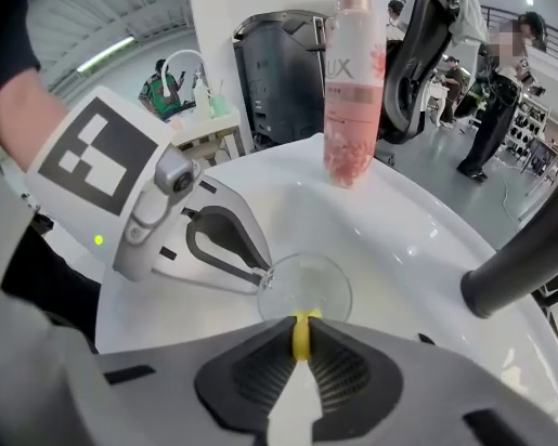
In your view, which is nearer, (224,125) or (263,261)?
(263,261)

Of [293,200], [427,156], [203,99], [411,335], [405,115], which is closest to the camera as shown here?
[411,335]

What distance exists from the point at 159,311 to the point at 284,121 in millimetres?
1219

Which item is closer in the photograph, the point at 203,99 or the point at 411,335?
the point at 411,335

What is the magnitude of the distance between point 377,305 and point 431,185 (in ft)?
4.33

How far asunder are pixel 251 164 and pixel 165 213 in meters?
0.19

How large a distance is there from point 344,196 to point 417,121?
32.23 inches

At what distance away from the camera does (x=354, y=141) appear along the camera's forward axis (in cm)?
14.4

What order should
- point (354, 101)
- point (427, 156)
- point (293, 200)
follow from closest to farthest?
point (354, 101) < point (293, 200) < point (427, 156)

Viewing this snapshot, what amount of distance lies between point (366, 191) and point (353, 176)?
0.03 m

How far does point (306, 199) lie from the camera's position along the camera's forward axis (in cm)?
19.9

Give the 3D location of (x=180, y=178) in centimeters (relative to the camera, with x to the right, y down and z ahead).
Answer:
(-6.5, -3.0, 9.9)

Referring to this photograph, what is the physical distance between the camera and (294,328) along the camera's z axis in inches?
3.62

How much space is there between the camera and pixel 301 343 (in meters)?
0.09

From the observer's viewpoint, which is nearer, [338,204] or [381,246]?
[381,246]

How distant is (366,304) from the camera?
0.12m

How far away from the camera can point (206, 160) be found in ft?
2.74

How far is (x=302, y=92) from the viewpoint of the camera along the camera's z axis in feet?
3.02

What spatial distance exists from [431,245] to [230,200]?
197 millimetres

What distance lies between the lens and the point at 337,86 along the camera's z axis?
12.1 centimetres

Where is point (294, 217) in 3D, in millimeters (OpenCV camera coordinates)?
(19, -8, 201)

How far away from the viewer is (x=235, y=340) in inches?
2.64

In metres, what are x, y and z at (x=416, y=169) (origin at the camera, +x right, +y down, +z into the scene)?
(1.099, -0.466, 1.017)
